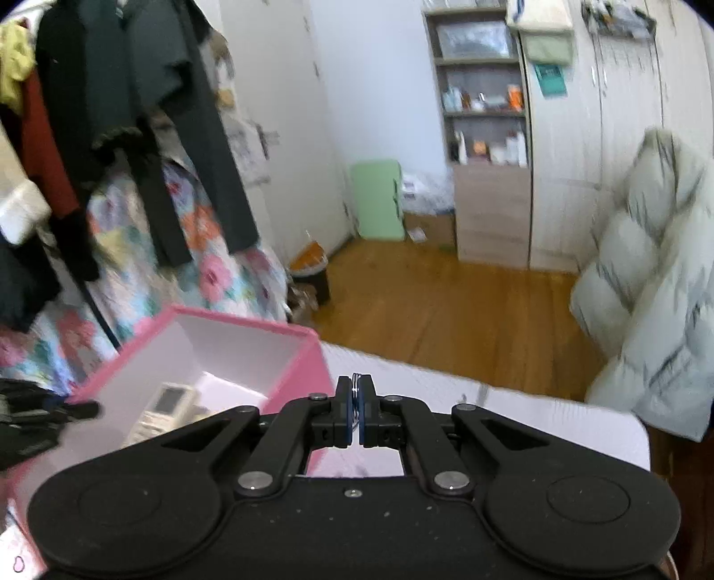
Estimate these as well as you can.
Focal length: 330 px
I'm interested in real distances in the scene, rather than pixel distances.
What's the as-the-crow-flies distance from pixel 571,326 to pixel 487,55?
1.39 metres
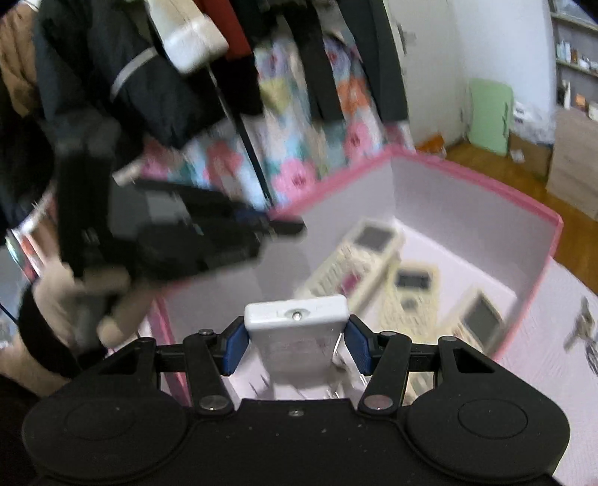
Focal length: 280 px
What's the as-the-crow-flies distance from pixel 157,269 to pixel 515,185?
1.99 metres
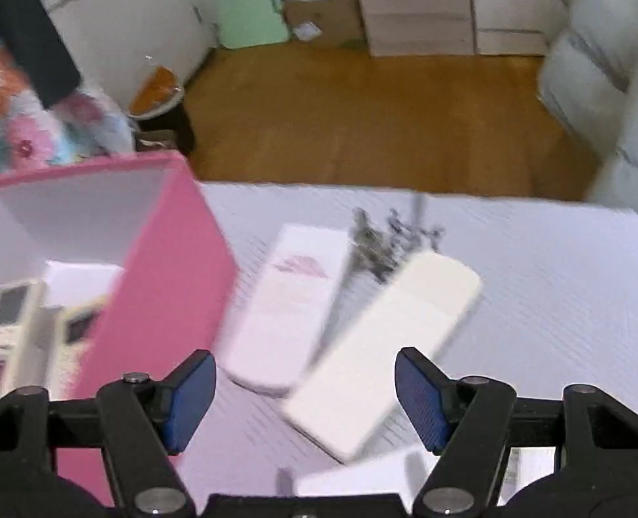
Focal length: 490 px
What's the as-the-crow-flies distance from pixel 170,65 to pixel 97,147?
1.03 metres
